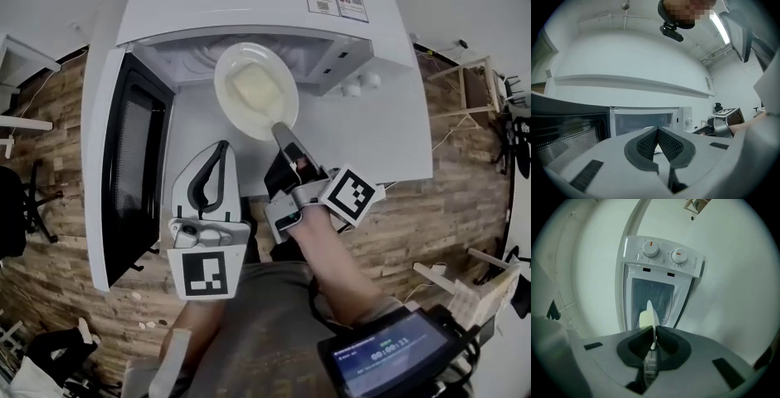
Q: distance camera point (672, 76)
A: 1128 mm
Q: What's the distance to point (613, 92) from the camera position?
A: 813 mm
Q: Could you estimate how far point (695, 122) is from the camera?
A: 1402 mm
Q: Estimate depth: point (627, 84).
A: 920 mm
